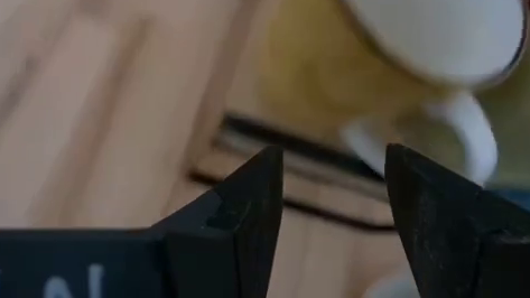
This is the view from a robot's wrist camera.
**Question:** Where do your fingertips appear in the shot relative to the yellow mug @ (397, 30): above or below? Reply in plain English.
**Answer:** In the shot, the fingertips are below the yellow mug @ (397, 30).

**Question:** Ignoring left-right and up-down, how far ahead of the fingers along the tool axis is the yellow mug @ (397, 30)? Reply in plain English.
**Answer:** Ignoring sideways offset, the yellow mug @ (397, 30) is ahead of the fingertips along the gripper's axis by 0.027 m.

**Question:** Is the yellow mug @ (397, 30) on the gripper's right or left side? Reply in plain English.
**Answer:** Relative to the gripper, the yellow mug @ (397, 30) is on the right.

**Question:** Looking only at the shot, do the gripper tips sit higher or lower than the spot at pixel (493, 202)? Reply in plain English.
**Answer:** In the shot, the gripper tips appear higher than the spot at pixel (493, 202).

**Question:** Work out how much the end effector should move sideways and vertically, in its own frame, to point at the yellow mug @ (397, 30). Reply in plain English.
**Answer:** The sideways and vertical offset from the gripper's axis to the yellow mug @ (397, 30) is 0.021 m to the right and 0.035 m up.

